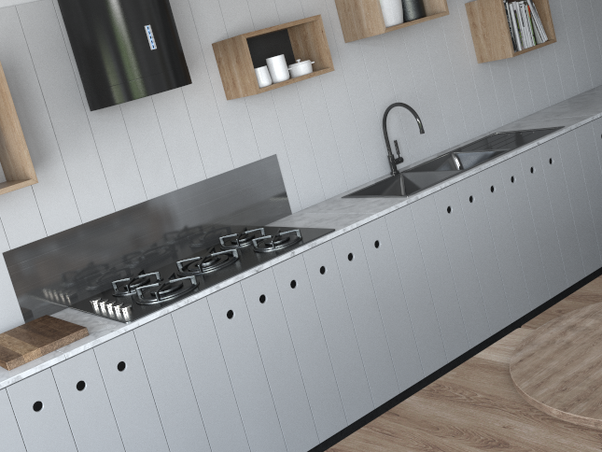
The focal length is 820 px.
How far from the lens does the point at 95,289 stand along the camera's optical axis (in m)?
3.33

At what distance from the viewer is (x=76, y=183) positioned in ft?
10.7

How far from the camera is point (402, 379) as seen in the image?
3.59m

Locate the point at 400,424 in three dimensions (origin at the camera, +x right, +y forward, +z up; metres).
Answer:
(0.20, 1.65, -0.39)

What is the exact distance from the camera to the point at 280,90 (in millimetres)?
3868

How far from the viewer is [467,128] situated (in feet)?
15.2

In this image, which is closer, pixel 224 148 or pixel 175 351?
pixel 175 351

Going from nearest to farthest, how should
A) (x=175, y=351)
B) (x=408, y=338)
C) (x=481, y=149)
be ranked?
(x=175, y=351) < (x=408, y=338) < (x=481, y=149)

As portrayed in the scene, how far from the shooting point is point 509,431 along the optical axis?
1.53 metres

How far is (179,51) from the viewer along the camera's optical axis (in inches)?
123

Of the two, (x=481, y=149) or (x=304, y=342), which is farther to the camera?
(x=481, y=149)

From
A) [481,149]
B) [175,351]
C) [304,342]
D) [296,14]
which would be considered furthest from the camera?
[481,149]

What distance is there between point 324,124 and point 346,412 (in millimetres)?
1402

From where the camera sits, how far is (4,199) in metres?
3.10

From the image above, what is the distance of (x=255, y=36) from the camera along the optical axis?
3.71m

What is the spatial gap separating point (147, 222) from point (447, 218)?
52.6 inches

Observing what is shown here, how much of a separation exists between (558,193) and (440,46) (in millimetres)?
1019

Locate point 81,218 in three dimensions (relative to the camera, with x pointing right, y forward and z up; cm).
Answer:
(-89, 329, 3)

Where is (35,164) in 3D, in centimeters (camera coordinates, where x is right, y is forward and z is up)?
(-104, 317, 24)

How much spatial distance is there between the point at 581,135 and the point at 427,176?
90 cm

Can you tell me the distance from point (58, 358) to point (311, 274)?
1.06 metres

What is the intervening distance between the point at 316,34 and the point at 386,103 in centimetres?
70

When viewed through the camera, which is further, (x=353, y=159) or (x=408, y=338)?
(x=353, y=159)
